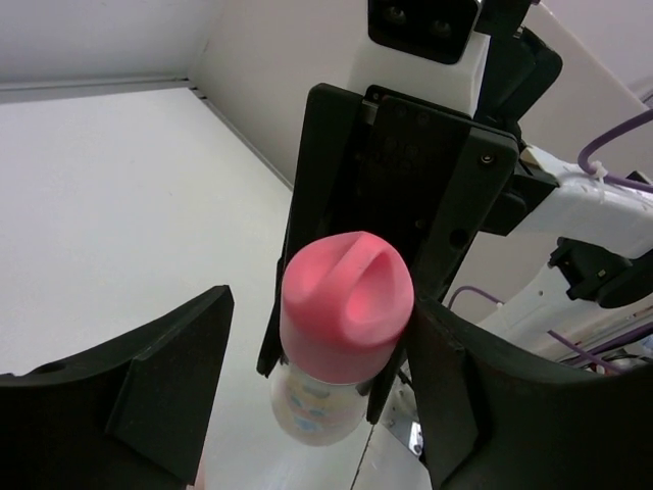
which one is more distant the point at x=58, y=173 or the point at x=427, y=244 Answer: point at x=58, y=173
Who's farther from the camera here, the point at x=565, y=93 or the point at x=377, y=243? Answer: point at x=565, y=93
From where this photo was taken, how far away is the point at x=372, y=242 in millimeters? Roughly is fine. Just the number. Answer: 124
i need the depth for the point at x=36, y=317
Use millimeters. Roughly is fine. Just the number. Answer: 410
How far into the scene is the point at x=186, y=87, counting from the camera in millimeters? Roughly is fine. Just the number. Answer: 885
